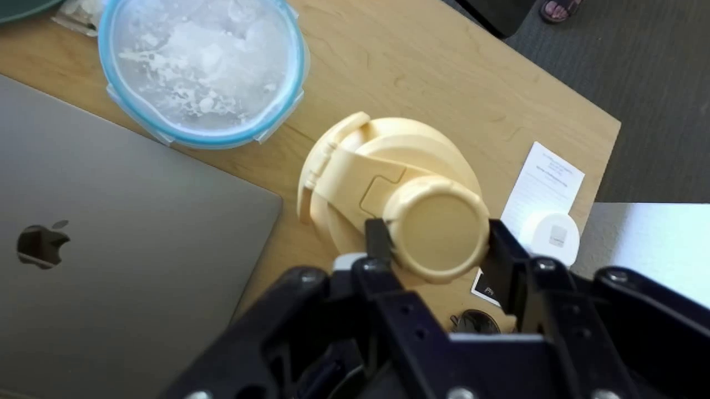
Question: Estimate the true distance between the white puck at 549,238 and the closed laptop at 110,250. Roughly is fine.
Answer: 20 inches

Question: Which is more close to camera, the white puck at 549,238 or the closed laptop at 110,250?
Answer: the closed laptop

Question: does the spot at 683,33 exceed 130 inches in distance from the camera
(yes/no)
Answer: no

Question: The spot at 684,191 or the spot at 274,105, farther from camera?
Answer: the spot at 684,191

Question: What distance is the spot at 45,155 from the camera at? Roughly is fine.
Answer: 14 inches

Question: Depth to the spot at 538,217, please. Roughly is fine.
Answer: 21 inches

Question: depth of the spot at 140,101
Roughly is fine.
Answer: 13 inches

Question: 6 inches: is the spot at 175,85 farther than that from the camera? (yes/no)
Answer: yes

